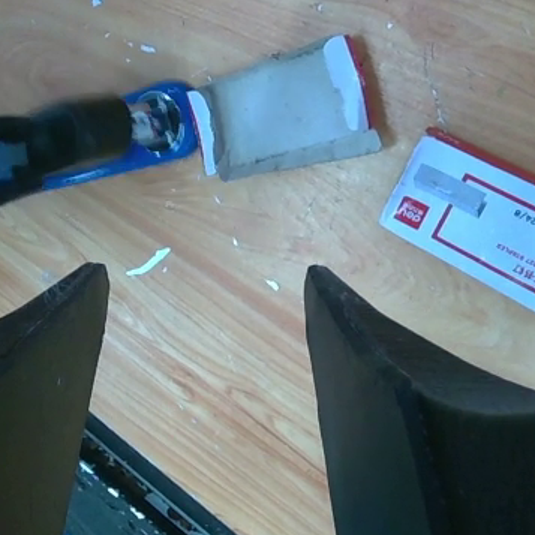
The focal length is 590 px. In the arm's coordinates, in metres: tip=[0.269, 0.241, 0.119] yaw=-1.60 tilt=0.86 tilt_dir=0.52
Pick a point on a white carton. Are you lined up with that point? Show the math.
White carton: pixel (514, 230)
Spot straight below the gripper: (349, 214)
Gap right in the picture ≈ 0.063 m
Gap up in the picture ≈ 0.003 m
Picture right, in the arm's axes = (cos(yaw), sin(yaw)) = (cos(-1.60), sin(-1.60)) = (-0.029, -1.000)
Picture up, in the arm's axes = (-sin(yaw), cos(yaw)) = (1.000, -0.029)
Move = gap right · picture right + gap up · picture up = 0.063 · (-0.029, -1.000) + 0.003 · (1.000, -0.029) = (0.001, -0.063) m
Goal = tip + move = (0.269, 0.241) + (0.001, -0.063) = (0.270, 0.178) m
Distance to move = √(0.001² + (-0.063)²) = 0.063 m
Lined up (within 0.02 m)? 0.063 ≥ 0.02, so no
